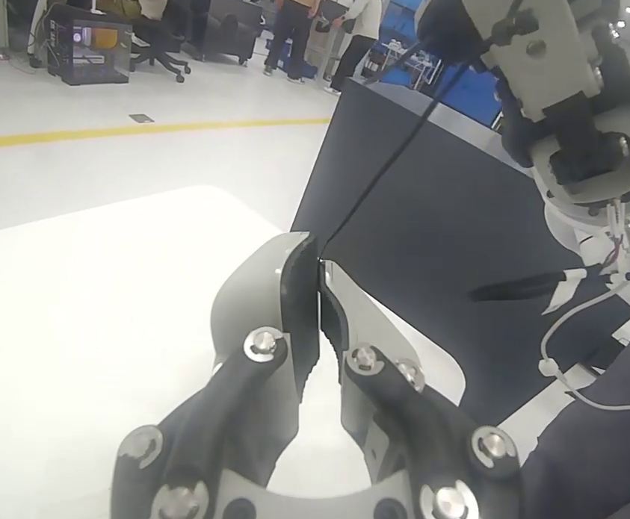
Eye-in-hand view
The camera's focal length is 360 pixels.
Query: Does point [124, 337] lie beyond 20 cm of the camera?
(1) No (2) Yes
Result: 2
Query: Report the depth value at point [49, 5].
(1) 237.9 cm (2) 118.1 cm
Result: 1
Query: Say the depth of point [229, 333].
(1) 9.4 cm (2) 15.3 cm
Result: 1
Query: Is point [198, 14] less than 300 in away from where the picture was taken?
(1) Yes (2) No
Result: 1
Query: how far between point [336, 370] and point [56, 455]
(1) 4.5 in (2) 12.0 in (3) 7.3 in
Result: 2
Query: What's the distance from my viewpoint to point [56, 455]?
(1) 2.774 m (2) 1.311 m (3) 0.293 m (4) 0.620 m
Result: 3
